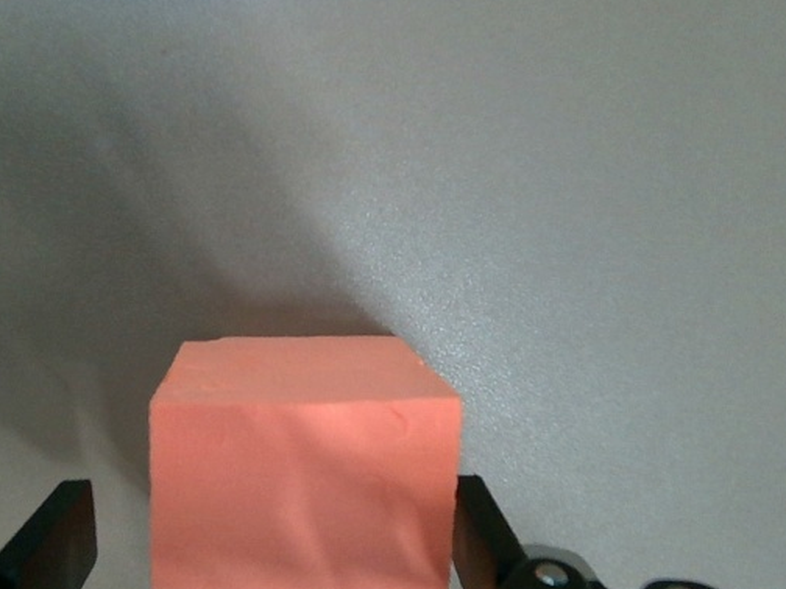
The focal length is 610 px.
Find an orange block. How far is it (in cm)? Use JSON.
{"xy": [304, 454], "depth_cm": 11.4}
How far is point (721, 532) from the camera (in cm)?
19.2
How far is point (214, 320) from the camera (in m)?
0.171
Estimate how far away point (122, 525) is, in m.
0.175
